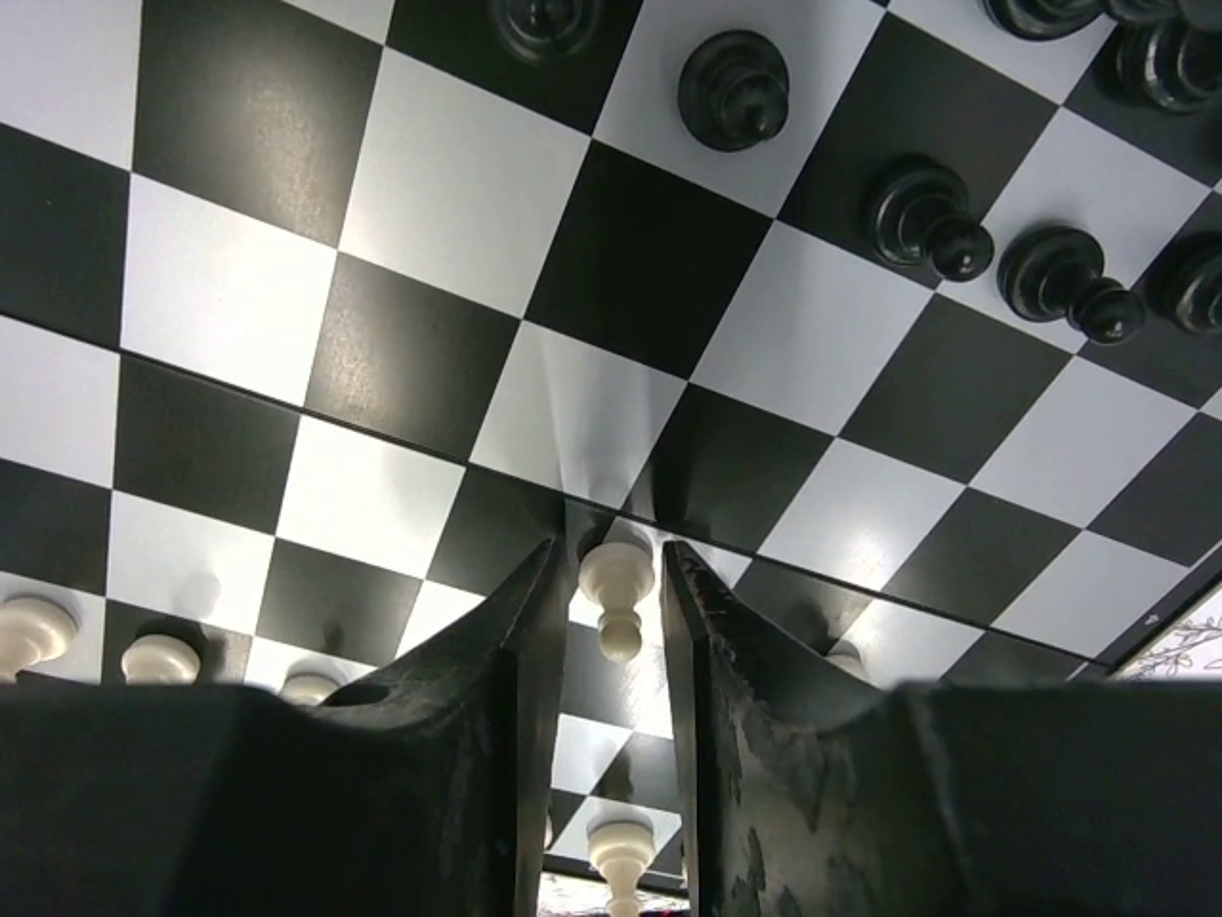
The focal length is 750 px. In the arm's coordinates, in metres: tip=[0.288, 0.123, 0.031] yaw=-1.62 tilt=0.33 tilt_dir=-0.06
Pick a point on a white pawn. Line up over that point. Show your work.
White pawn: at (615, 577)
Where the gripper would land: (609, 558)
Error right in the picture ~ 0.001 m
Error up in the picture ~ -0.003 m
Picture right, in the arm's axes = (cos(yaw), sin(yaw)) = (cos(-1.62), sin(-1.62)) = (-0.049, -0.999)
Picture up, in the arm's axes = (-sin(yaw), cos(yaw)) = (0.999, -0.049)
Move = error right * picture right + error up * picture up = 0.001 * (-0.049, -0.999) + (-0.003) * (0.999, -0.049) = (-0.003, -0.001) m
Goal = tip + move = (0.288, 0.123) + (-0.003, -0.001) = (0.285, 0.122) m
Length of the move = sqrt((-0.003)**2 + (-0.001)**2) = 0.003 m
Lined up already (within 0.02 m)? 0.003 < 0.02, so yes
